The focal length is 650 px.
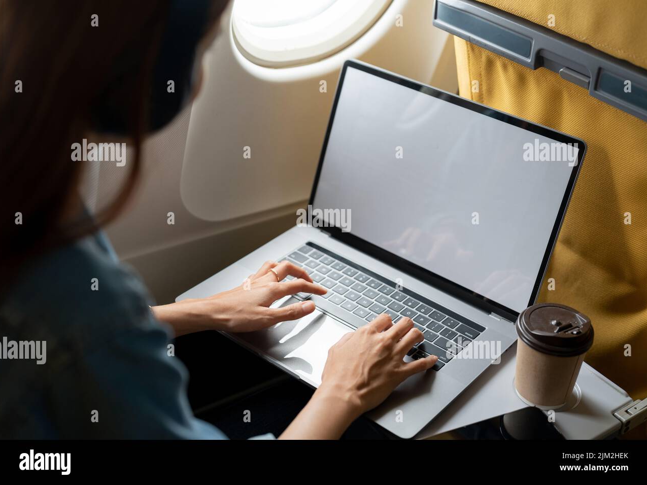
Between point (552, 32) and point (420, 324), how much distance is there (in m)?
0.44

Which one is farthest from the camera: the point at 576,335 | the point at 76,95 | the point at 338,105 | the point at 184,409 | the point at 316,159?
the point at 316,159

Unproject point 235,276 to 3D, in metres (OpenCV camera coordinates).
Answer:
(-0.15, 0.06, 1.11)

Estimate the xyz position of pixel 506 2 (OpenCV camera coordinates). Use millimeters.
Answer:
(255, -335, 910)

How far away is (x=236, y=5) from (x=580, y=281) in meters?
0.74

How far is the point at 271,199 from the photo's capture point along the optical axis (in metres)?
1.34

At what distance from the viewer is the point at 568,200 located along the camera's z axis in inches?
35.4

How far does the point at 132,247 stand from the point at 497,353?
66 cm

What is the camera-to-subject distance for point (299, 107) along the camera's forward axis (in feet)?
4.17

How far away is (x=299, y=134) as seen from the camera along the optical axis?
131 cm

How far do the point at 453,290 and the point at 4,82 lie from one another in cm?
73

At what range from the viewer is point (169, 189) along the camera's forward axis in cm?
116

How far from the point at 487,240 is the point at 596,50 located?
12.0 inches

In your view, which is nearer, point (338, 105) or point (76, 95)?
point (76, 95)

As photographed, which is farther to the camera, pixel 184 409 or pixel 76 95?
pixel 184 409

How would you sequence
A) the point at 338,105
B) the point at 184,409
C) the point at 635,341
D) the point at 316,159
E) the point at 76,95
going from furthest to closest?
the point at 316,159
the point at 338,105
the point at 635,341
the point at 184,409
the point at 76,95

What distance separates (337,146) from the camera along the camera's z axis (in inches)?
45.4

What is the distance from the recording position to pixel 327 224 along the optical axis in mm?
1182

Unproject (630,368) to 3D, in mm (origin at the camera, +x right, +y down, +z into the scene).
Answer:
(456, 187, 971)

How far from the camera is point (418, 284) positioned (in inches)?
41.9

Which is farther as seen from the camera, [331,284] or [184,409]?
[331,284]

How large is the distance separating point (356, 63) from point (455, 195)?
0.96 feet

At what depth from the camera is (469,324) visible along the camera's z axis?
98 cm
